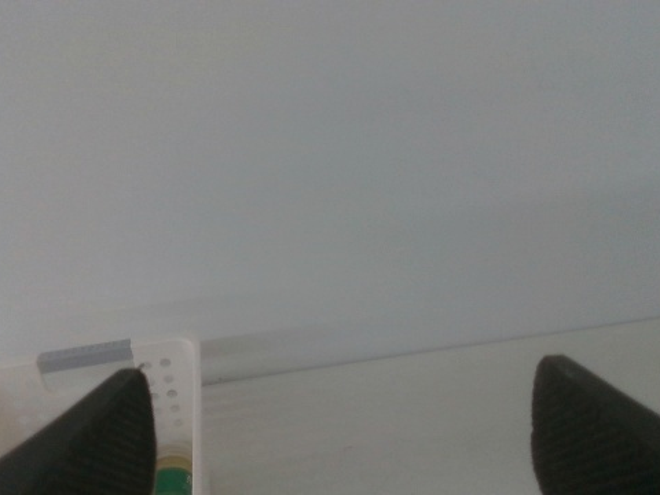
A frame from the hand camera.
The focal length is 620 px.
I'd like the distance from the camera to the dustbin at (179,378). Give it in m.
0.524m.
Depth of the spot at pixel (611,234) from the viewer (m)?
0.675m.
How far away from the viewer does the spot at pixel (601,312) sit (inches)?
28.8in.
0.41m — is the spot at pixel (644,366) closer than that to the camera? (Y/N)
N.
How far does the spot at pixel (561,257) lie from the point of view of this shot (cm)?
68.1cm.
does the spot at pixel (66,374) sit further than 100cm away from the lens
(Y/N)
N.
